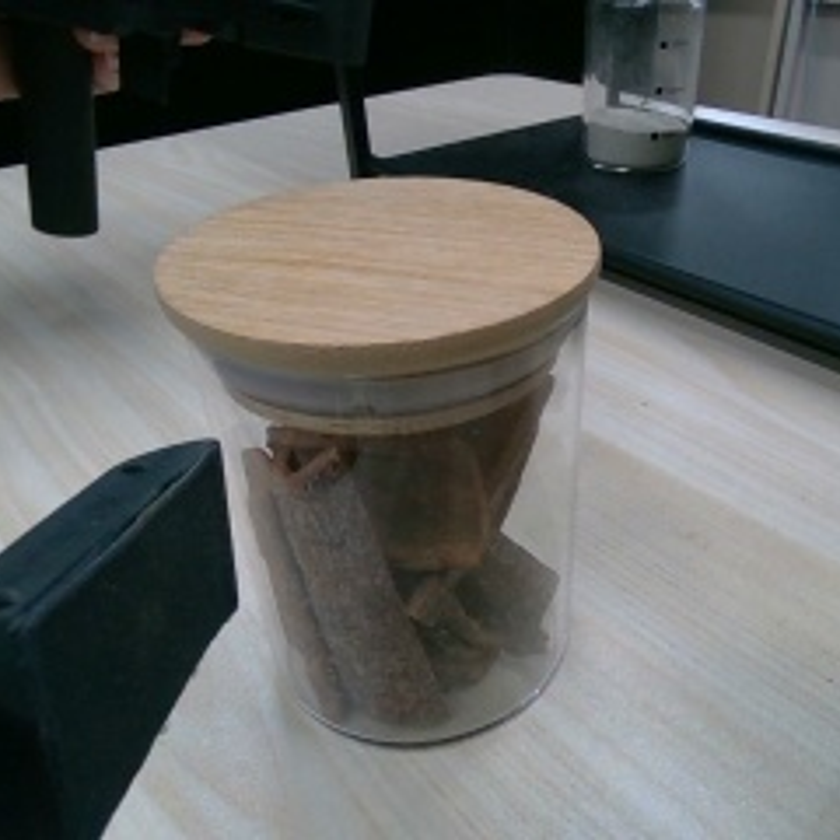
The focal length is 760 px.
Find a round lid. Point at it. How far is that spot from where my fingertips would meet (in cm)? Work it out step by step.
Where the fingertips would meet: pixel (556, 465), depth ≈ 11.2 cm
Round lid: pixel (386, 274), depth ≈ 11.0 cm
Forward = object depth − fingertip depth = 11.0 − 11.2 = -0.2 cm
Right of the fingertips ≈ -2.5 cm
Down from the fingertips ≈ -2.8 cm
Total distance = √(forward² + right² + down²) = √((-0.2)² + (-2.5)² + (-2.8)²) = 3.8 cm
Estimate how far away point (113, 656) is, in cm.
6.7
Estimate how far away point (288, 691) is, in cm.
15.5
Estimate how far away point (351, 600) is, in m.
0.123
